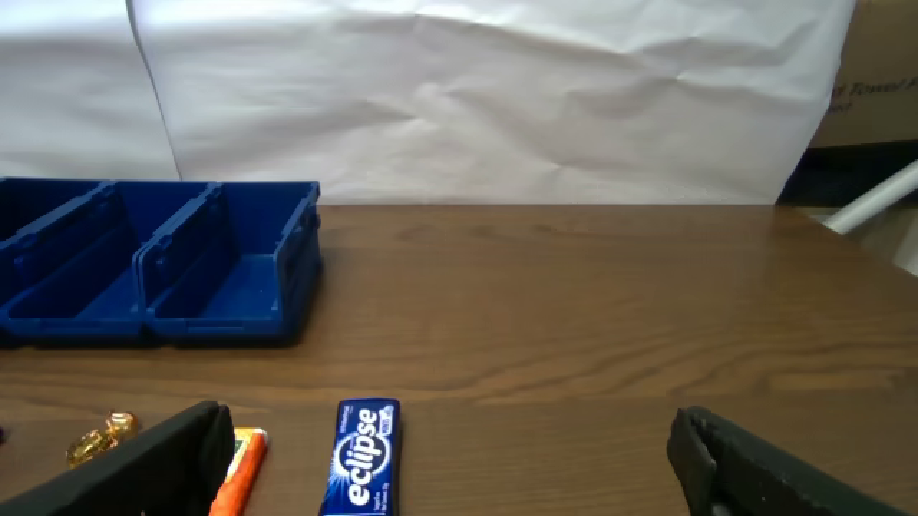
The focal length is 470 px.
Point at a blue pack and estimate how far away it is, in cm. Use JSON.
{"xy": [359, 457], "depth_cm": 25.8}
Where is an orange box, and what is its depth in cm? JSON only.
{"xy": [241, 466], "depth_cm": 9.1}
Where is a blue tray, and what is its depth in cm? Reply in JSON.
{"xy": [230, 265], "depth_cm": 45.6}
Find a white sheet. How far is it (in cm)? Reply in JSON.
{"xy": [474, 99], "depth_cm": 55.1}
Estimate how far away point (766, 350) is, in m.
0.385
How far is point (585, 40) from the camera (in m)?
0.531
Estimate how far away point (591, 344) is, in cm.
38.5
